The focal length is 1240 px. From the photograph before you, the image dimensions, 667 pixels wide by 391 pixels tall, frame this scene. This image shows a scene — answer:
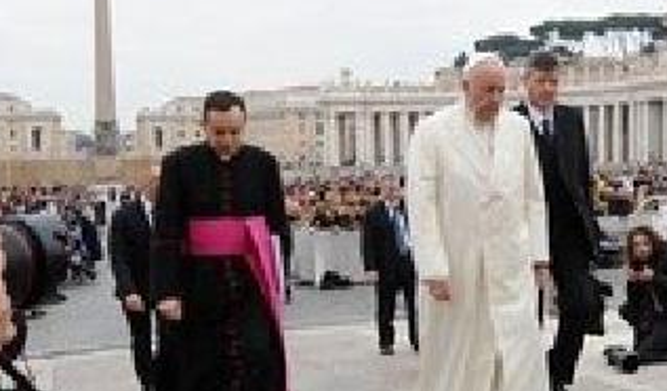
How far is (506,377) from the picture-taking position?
575cm

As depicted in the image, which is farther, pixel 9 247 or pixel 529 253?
pixel 529 253

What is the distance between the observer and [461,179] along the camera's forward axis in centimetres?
607

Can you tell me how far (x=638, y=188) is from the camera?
3449 centimetres

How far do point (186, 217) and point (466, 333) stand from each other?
1.49 m

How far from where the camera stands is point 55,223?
83.5 inches

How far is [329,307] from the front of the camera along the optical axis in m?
16.7

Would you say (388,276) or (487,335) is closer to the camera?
(487,335)

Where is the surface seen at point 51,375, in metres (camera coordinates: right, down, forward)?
(-2.41, 1.54, 10.55)

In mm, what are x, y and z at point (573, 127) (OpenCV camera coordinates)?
(1403, -401, 7242)

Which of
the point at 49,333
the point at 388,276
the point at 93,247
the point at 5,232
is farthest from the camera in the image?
the point at 93,247

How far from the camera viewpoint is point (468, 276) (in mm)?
6013

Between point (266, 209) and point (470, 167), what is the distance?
3.45ft

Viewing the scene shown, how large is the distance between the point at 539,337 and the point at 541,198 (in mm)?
759

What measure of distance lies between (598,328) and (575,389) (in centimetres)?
59

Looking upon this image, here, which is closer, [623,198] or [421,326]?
[421,326]

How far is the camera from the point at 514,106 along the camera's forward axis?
7.33 meters

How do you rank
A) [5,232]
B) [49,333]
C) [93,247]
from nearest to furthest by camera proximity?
[5,232] → [49,333] → [93,247]

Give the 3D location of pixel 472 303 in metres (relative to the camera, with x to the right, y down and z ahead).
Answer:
(0.67, 0.52, 5.99)

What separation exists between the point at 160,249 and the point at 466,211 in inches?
59.0

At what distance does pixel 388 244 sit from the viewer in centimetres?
1268

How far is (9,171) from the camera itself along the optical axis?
74242 mm

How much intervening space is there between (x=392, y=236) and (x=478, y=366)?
6.98 m
